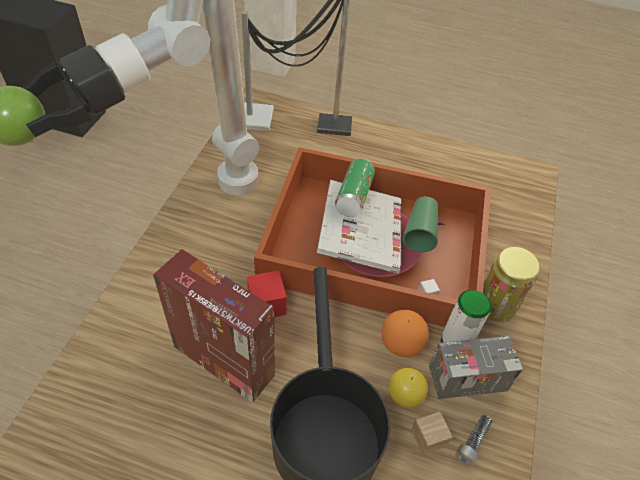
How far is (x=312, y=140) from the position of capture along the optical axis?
4.321 feet

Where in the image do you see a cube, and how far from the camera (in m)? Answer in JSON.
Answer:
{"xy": [269, 290], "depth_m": 0.981}

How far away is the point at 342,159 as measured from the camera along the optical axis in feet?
3.849

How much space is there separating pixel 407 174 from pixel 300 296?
1.108ft

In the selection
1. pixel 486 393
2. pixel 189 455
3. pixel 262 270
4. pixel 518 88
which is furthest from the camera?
pixel 518 88

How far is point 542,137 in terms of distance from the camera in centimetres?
244.8

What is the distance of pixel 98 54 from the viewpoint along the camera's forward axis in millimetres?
815

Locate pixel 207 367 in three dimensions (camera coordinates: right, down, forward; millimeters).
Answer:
(-184, 208, 932)

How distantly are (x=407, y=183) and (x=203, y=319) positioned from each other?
1.834 feet

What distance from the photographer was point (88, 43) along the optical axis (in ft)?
8.845

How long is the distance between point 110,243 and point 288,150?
959mm

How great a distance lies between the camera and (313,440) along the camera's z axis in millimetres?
878

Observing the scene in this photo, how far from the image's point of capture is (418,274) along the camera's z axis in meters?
1.089

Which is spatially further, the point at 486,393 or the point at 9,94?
the point at 486,393

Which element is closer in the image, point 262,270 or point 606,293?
point 262,270

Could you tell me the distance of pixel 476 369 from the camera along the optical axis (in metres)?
0.885

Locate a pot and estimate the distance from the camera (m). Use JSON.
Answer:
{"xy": [328, 415], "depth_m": 0.904}

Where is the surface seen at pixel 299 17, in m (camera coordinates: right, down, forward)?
(-0.106, -1.147, 2.944)

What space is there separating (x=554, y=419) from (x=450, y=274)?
33.03 inches
